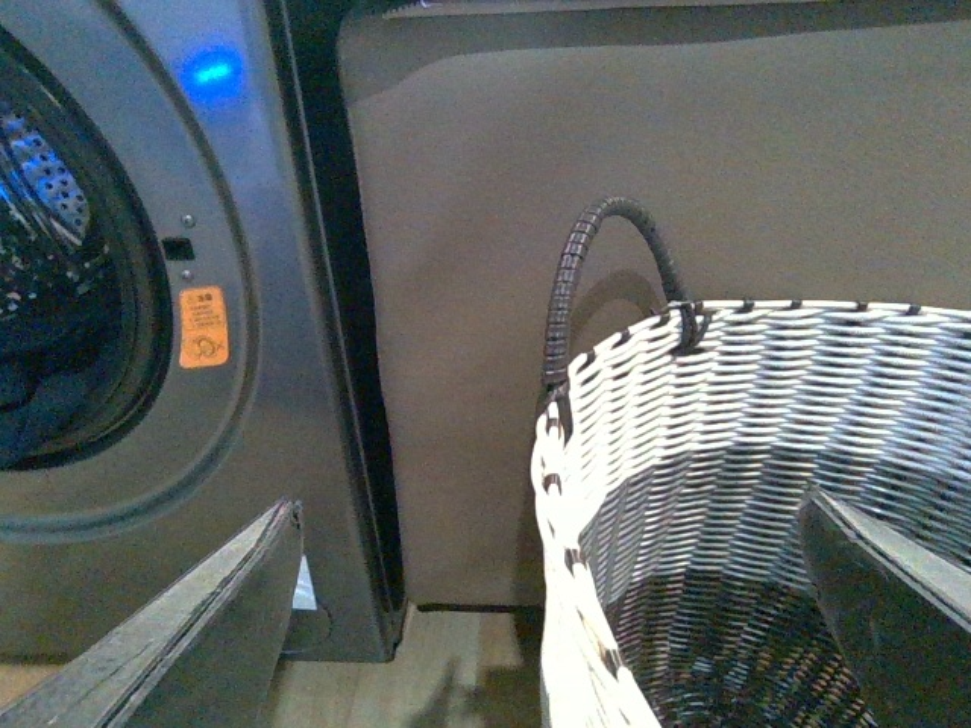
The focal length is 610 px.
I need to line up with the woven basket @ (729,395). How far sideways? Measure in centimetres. 15.9 centimeters right.
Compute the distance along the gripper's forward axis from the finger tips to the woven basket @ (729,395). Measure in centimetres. 27.6 centimeters.
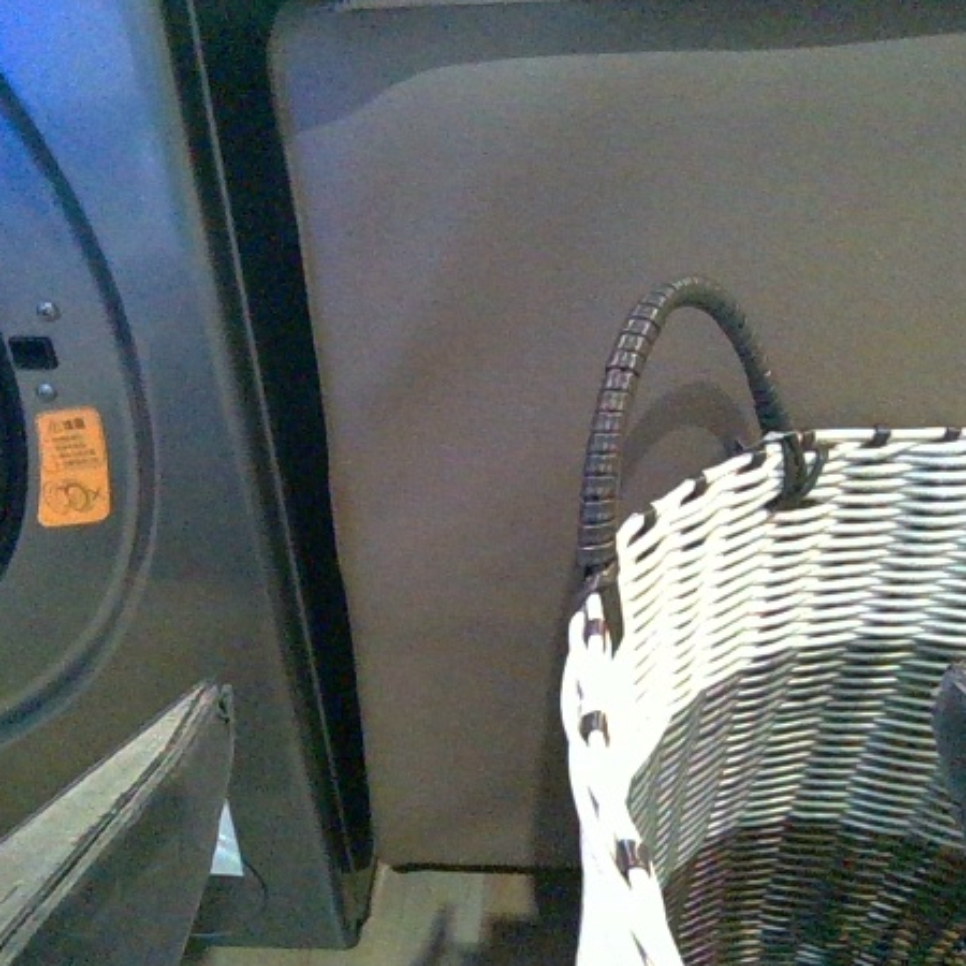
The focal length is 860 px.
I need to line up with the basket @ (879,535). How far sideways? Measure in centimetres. 16.8 centimeters right.
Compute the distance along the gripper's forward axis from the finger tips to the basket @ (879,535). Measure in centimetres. 25.5 centimeters.
